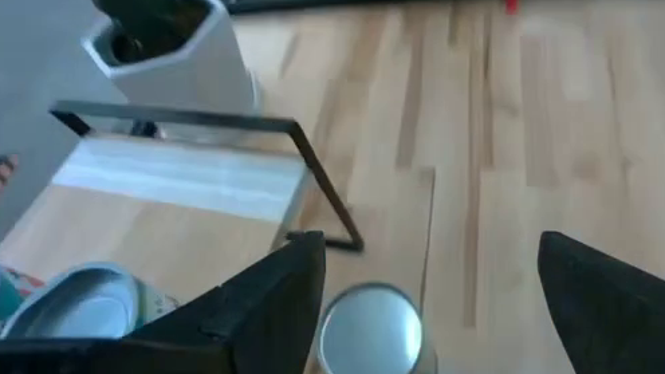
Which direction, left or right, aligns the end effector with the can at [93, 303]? left
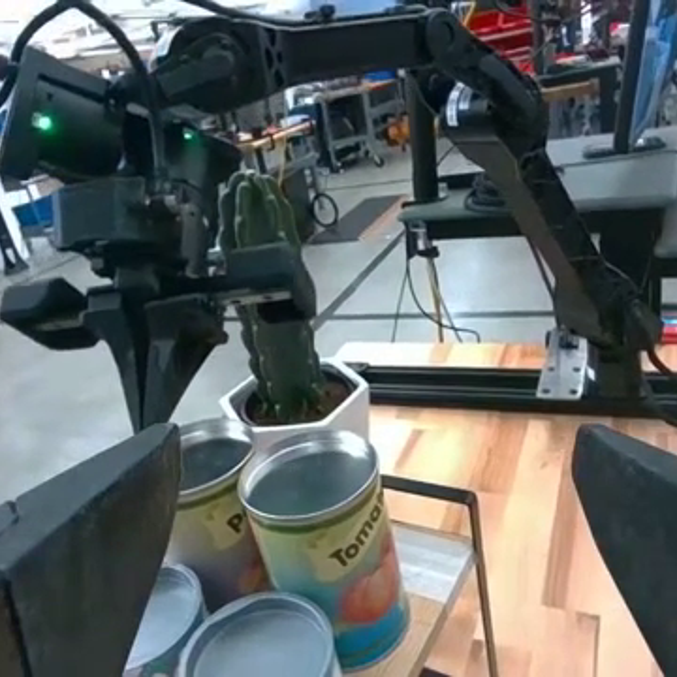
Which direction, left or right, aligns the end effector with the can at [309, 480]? left
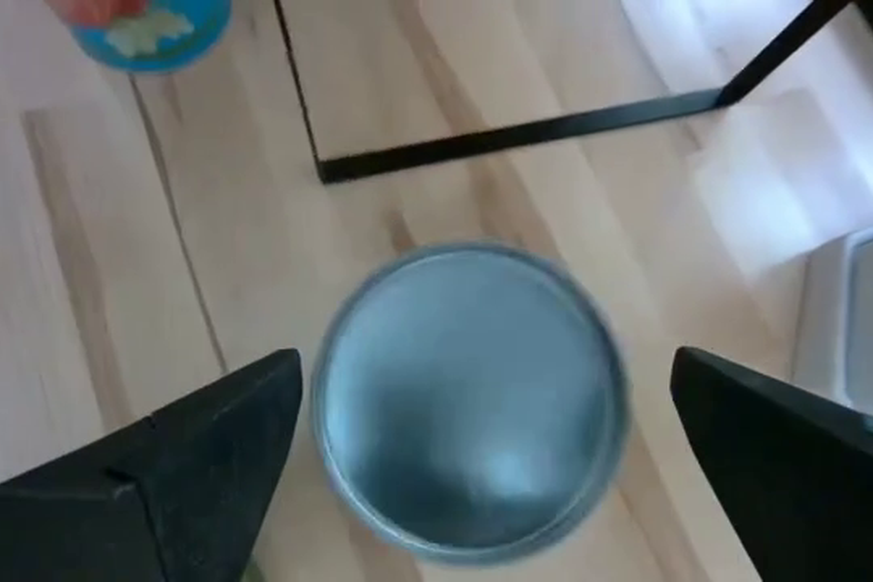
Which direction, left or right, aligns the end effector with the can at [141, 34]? left
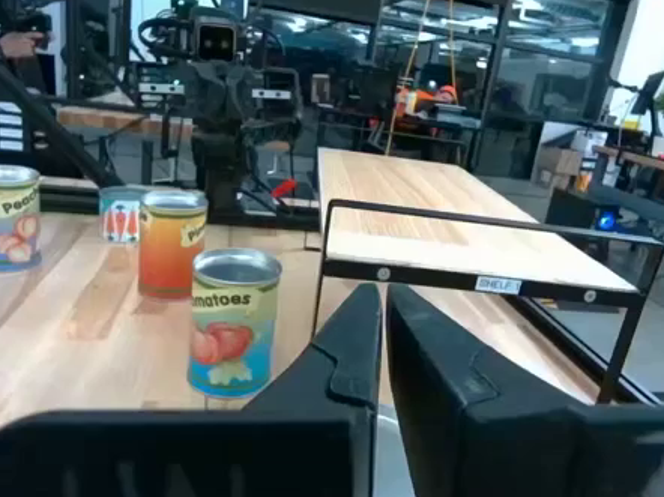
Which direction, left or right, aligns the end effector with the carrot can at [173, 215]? left
